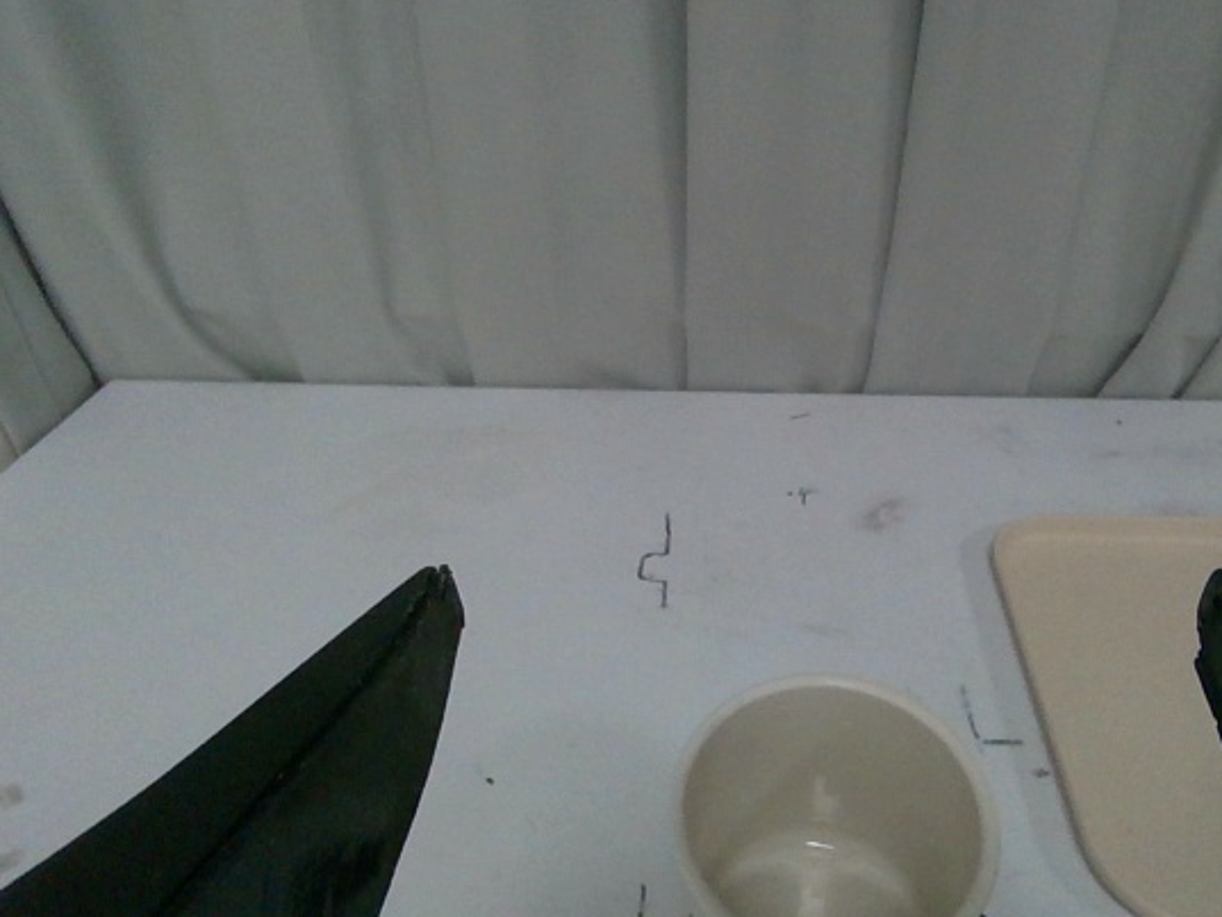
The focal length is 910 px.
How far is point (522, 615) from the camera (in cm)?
44.0
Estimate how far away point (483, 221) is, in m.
0.525
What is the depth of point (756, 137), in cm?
48.6
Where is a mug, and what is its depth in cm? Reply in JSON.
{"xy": [838, 815], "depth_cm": 33.5}
